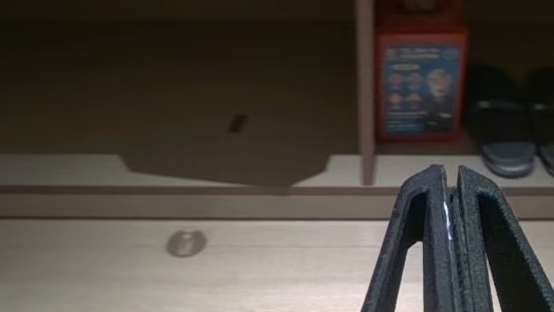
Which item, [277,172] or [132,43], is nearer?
[277,172]

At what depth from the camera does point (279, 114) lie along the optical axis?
112.6 cm

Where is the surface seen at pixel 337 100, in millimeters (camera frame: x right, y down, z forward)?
(109, -95, 1139)

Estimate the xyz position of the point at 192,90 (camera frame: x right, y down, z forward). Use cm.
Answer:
(-13.9, -11.2, 119.7)

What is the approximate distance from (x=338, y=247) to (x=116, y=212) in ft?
1.148

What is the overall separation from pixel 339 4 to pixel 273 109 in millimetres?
312

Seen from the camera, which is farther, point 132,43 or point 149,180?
point 132,43

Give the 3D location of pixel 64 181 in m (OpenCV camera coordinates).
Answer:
(-0.312, 0.040, 1.052)

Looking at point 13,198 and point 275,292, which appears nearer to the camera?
point 275,292

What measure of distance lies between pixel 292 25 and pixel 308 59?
12.6 centimetres

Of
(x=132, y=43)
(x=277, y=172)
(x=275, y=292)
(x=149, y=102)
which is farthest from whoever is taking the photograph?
(x=132, y=43)

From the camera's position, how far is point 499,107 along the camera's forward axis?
1.024 meters

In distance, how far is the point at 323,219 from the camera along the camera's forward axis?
102.5 cm

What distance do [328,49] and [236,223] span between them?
407 mm

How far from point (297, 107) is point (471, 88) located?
0.297 metres

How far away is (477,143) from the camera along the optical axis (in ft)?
3.308

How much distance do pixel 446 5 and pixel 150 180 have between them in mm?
520

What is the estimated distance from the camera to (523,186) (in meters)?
0.939

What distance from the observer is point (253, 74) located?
1217mm

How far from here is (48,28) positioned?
4.585 feet

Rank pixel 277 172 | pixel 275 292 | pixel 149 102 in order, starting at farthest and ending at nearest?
pixel 149 102, pixel 277 172, pixel 275 292

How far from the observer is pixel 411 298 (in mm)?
885

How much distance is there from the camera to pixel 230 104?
1.157 metres
